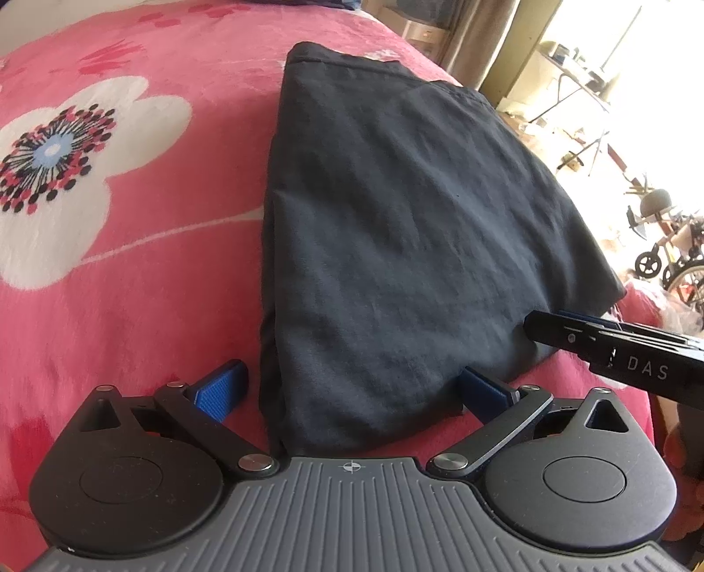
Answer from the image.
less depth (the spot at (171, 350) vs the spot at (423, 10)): the spot at (171, 350)
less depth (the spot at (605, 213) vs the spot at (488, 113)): the spot at (488, 113)
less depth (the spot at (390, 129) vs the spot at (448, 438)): the spot at (448, 438)
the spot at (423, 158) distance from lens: 0.188 metres
